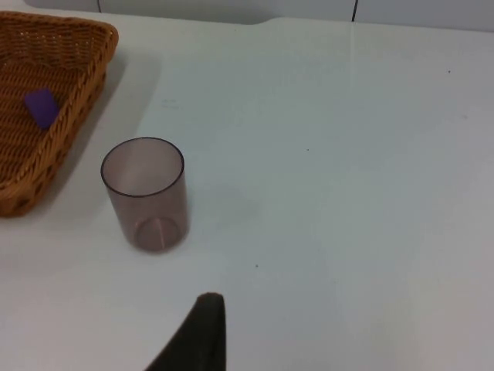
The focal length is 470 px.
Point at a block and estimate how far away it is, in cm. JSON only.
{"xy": [40, 107], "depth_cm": 52.6}
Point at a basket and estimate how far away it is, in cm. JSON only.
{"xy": [77, 116], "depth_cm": 50.8}
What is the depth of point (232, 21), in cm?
76.0
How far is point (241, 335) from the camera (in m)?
0.399
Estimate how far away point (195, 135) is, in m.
0.562
